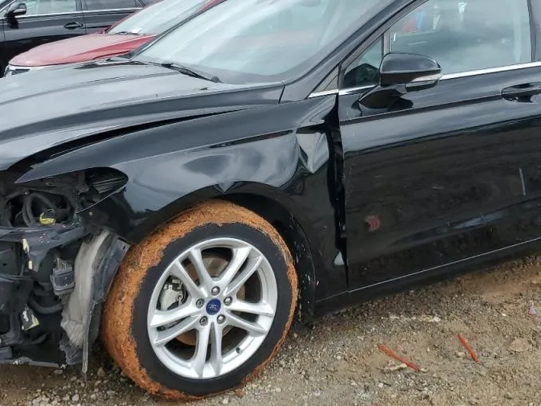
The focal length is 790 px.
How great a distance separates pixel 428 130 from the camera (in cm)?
337

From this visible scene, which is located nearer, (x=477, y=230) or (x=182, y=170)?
(x=182, y=170)

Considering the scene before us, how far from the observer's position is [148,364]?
2.95 m

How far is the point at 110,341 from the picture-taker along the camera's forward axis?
2.94 metres

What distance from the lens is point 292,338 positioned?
3.62 m

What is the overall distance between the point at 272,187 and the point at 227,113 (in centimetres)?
33

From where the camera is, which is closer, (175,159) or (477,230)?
(175,159)

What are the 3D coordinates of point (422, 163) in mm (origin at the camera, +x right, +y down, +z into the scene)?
(654, -170, 3368)

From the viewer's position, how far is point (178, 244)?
9.51 ft

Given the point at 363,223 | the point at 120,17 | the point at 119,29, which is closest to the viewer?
the point at 363,223

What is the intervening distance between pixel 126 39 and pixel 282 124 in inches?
192

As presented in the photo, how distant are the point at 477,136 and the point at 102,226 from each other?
1.72m

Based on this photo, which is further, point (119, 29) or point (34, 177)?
point (119, 29)

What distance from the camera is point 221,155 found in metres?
2.96

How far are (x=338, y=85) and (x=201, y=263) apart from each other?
927 mm

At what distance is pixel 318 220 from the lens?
3175 millimetres

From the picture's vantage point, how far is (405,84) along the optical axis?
3297 millimetres

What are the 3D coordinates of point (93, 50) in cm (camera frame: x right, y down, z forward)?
(-161, -140, 723)

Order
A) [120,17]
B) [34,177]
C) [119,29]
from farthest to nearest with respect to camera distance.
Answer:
[120,17] → [119,29] → [34,177]

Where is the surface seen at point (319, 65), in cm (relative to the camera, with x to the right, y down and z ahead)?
(20, -57, 325)

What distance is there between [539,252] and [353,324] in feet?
3.38

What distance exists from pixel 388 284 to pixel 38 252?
1477 millimetres

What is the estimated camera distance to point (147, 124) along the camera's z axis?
9.60 ft
